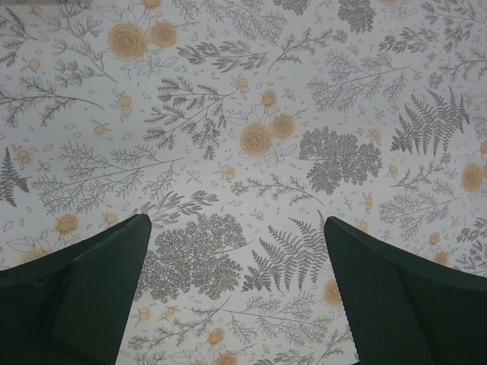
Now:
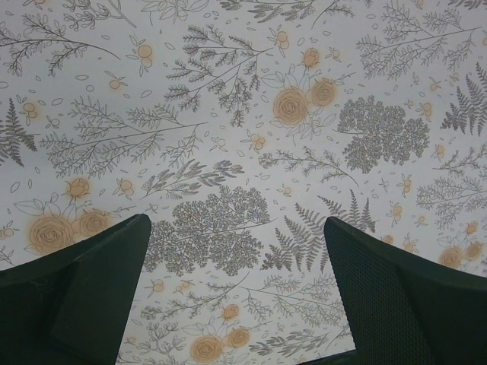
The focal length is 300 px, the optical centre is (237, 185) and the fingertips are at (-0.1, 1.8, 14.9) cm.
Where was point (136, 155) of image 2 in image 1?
[120, 190]
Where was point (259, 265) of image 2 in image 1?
[240, 287]
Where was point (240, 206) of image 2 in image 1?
[217, 232]
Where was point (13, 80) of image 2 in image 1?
[9, 131]
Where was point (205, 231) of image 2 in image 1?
[186, 257]
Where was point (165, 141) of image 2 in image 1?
[145, 177]
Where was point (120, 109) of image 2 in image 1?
[104, 151]
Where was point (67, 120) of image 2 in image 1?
[57, 163]
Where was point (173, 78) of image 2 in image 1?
[151, 122]
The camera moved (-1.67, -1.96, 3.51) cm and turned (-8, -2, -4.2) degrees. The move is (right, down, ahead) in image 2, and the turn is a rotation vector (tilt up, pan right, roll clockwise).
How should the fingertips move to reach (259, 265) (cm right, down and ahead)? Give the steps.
Match in image 1: (240, 287)
Lens distortion: small
Without the rotation = (240, 287) rotated by (8, 2, 4.2) degrees = (244, 243)
Disparity in y = 243 - 265 = -22 px
Pixels from centre = 243 - 185 = 58 px
Depth = (focal length * move down - pixels from centre * move ahead) / disparity = (300 * (-1.96) - 58 * 3.51) / (-22) = (-588 - 203.58) / (-22) = -791.58 / (-22) = 36.0 cm
Right of the camera = (x - centre x) * depth / focal length = (259 - 237) * 36.0 / 300 = 2.6 cm
Down from the camera = (y - centre y) * depth / focal length = (265 - 185) * 36.0 / 300 = 9.6 cm
Offset = (right, down, depth) - fingertips = (2.6, 9.6, 36.0) - (-0.1, 1.8, 14.9) = (2.7, 7.8, 21.1) cm
Between the fingers? no
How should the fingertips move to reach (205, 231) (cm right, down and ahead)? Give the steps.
Match in image 1: (186, 257)
Lens distortion: small
Without the rotation = (186, 257) rotated by (8, 2, 4.2) degrees = (194, 210)
Disparity in y = 210 - 231 = -21 px
Pixels from centre = 210 - 185 = 25 px
Depth = (focal length * move down - pixels from centre * move ahead) / disparity = (300 * (-1.96) - 25 * 3.51) / (-21) = (-588 - 87.75) / (-21) = -675.75 / (-21) = 32.2 cm
Right of the camera = (x - centre x) * depth / focal length = (205 - 237) * 32.2 / 300 = -3.4 cm
Down from the camera = (y - centre y) * depth / focal length = (231 - 185) * 32.2 / 300 = 4.9 cm
Offset = (right, down, depth) - fingertips = (-3.4, 4.9, 32.2) - (-0.1, 1.8, 14.9) = (-3.3, 3.1, 17.3) cm
Between the fingers? no
